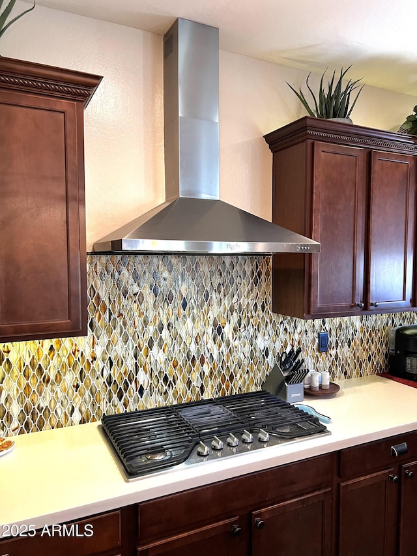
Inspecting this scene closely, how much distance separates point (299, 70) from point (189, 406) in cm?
199

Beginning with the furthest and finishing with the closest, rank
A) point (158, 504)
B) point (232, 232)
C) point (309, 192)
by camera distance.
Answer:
point (309, 192)
point (232, 232)
point (158, 504)

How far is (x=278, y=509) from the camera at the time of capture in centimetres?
167

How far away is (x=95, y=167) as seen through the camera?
1.95m

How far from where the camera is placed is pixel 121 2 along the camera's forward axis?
1783mm

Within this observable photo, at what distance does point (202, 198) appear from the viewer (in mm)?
1995

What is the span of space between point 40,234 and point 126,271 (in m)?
0.54

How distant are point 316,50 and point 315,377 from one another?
1.79m

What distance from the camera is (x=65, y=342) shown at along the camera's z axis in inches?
74.9

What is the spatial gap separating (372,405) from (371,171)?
49.1 inches

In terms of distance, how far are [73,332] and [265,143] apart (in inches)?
58.2

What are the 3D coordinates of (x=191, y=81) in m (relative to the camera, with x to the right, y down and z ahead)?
(-0.08, -0.92, 1.97)

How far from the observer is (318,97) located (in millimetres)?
2473

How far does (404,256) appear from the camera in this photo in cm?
243

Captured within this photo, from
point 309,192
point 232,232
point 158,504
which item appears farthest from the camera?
point 309,192

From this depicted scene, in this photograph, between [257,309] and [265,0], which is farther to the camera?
[257,309]

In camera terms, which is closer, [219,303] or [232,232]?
[232,232]

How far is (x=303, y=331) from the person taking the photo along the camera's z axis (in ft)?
8.34

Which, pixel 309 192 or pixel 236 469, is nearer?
pixel 236 469

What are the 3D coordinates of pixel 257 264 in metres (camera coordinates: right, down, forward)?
(0.27, -0.07, 2.37)

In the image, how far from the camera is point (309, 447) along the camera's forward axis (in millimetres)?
1721

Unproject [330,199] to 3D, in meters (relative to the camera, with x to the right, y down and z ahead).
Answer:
(0.62, -0.40, 2.16)

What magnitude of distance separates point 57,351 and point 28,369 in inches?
5.4
